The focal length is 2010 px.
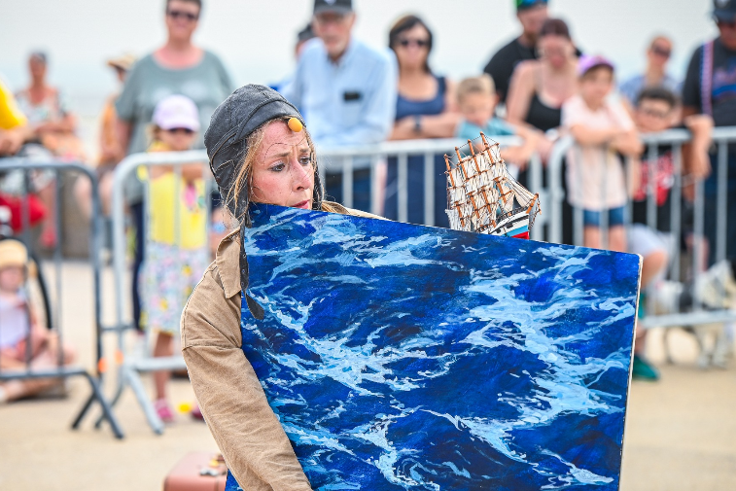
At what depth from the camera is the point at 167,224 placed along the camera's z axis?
1119 cm

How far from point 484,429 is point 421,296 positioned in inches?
11.1

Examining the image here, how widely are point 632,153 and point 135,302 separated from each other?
11.0 feet

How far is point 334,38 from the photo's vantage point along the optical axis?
38.1ft

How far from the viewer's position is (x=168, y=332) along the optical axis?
11.0 meters

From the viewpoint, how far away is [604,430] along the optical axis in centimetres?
372

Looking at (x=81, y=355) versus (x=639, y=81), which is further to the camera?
(x=639, y=81)

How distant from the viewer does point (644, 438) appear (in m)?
9.94

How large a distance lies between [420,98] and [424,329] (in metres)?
8.96

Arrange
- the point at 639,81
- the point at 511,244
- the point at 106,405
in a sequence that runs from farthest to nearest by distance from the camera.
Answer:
1. the point at 639,81
2. the point at 106,405
3. the point at 511,244

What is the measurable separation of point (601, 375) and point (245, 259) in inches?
31.4

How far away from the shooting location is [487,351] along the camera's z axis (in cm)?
382

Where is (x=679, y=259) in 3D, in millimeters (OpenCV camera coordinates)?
(2194, 96, 14219)

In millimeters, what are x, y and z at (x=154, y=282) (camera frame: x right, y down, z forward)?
(-1169, 202, 10987)

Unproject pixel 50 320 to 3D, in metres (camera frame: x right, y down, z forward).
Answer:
(-1.99, 0.47, 12.58)

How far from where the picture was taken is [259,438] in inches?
156

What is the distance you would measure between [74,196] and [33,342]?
12.6 meters

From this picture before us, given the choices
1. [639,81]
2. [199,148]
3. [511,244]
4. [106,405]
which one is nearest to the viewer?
[511,244]

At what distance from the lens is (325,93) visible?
38.2 ft

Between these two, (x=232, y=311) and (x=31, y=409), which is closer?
(x=232, y=311)

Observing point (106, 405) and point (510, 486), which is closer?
point (510, 486)

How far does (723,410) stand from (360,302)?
7.27m

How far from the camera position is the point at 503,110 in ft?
46.1
